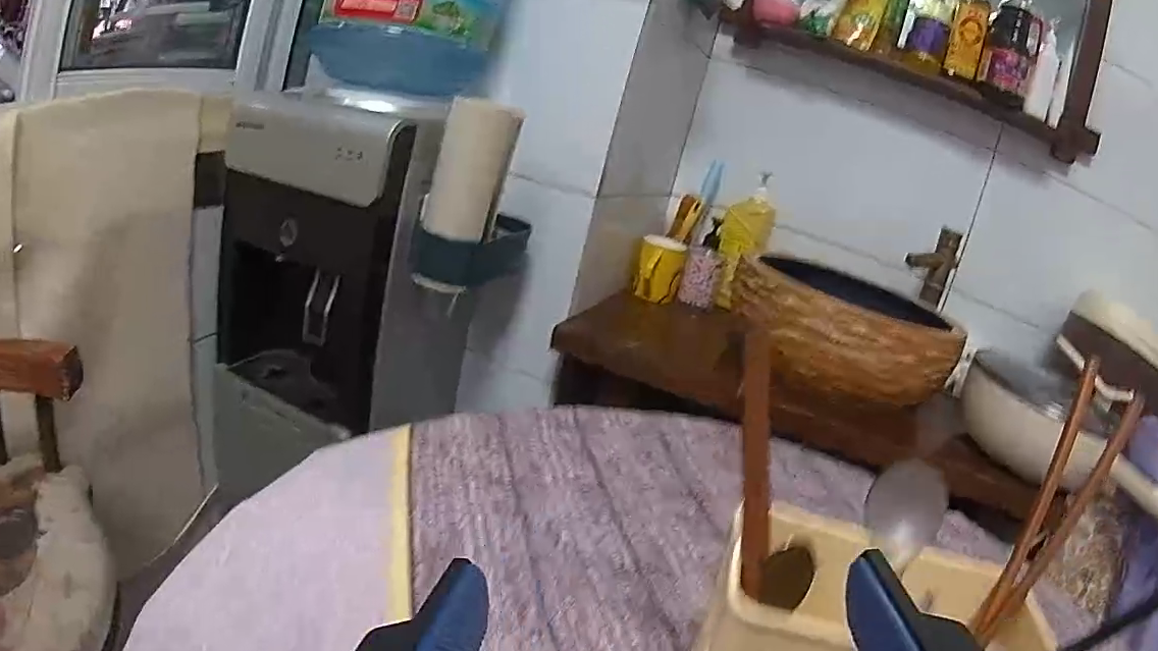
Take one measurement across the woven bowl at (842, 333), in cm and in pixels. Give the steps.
Real size ≈ 33.6 cm
Opposite edges: (733, 297), (949, 375)
Size in the image = √((949 - 733)² + (375 - 297)²) = 230 px
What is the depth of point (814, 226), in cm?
116.1
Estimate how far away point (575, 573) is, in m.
0.407
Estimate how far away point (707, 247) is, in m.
1.100
